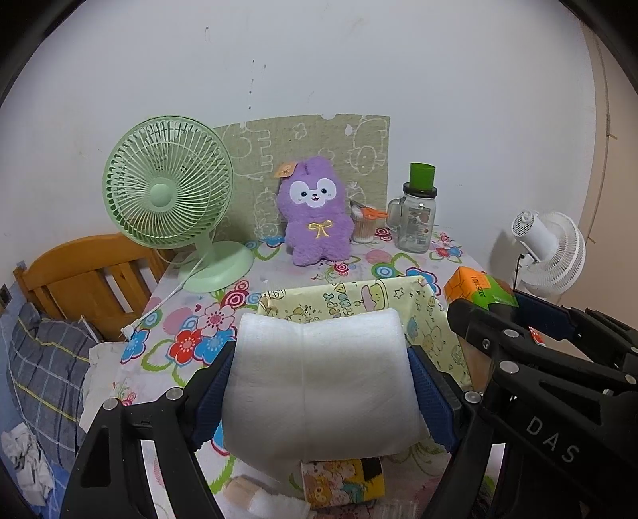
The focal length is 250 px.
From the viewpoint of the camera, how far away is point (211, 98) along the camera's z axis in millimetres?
373

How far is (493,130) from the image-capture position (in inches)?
18.48

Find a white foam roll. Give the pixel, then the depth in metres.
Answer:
(319,383), 0.095 metres

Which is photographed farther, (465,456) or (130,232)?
(130,232)

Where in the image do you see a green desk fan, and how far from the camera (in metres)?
(168,192), 0.274 metres

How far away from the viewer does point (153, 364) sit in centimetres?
29.8

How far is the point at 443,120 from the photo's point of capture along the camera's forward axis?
0.458m

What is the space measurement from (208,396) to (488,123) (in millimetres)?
790

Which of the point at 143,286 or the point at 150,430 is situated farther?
the point at 143,286

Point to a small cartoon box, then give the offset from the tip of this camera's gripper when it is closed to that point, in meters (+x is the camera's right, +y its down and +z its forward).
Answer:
(343,479), offset (0.020, 0.149, 0.039)

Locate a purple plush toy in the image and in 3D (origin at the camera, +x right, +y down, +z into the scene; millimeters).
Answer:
(317,216), at (-8, -118, 451)

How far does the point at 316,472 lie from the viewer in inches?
6.88

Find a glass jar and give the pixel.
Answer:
(417,220)

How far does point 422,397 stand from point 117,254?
73.4 centimetres

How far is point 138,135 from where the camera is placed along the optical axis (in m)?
0.221

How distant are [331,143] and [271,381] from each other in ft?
1.688

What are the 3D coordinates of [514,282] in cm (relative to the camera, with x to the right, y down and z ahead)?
(61.6, 1.0, 60.9)

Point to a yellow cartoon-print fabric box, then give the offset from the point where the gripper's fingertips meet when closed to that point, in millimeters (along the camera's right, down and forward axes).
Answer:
(431, 319), offset (123, 11, 123)

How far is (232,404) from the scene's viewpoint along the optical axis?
8.7 centimetres

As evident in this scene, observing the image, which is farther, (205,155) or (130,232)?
(130,232)

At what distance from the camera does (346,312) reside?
0.294m

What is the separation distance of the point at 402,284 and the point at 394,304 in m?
0.029

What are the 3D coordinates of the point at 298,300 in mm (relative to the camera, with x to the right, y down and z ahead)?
(-27, 24, 276)
